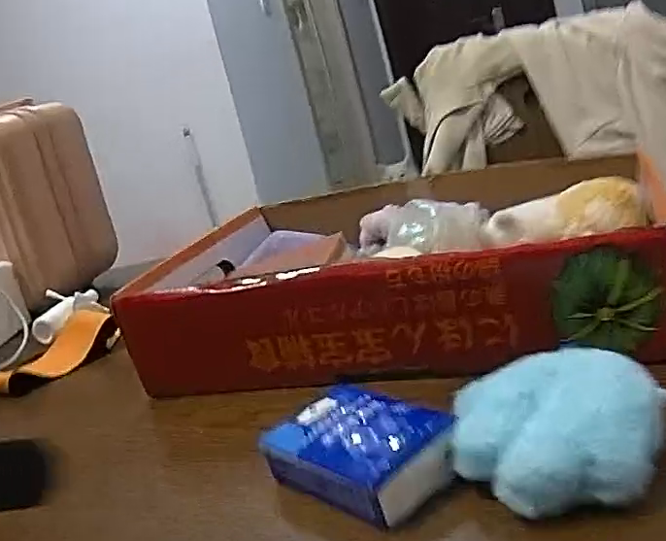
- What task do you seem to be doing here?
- Possibly sorting or packing small items.
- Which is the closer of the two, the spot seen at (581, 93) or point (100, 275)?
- That's point (100, 275).
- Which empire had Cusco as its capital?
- Cusco was the capital of the Inca Empire.
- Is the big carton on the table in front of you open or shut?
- It is open at the top.
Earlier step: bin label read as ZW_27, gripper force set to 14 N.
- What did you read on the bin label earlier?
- The bin label read ZW_27.
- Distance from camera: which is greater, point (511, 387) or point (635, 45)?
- I think point (635, 45).
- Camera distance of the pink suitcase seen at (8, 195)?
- Looks like 0.729 meters.
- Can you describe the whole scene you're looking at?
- A red box with printed lettering sits on a brown wooden surface, holding a mix of items, some of them soft-looking. In front of it are a blue packet and a fluffy light blue object. Behind are a pink suitcase, a pale wall and some cream fabric draped over something.
